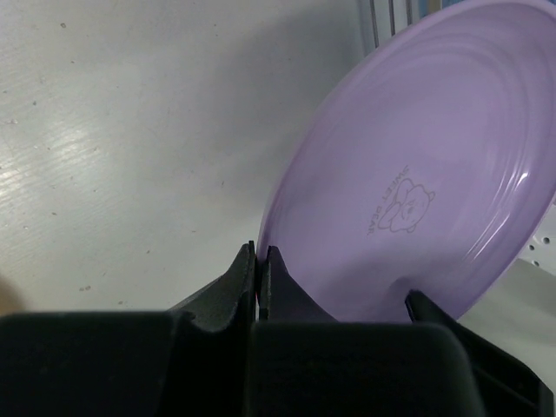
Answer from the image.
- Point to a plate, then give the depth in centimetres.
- x=417, y=174, 17.7 cm
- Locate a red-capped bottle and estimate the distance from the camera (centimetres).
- There isn't a red-capped bottle in this view.
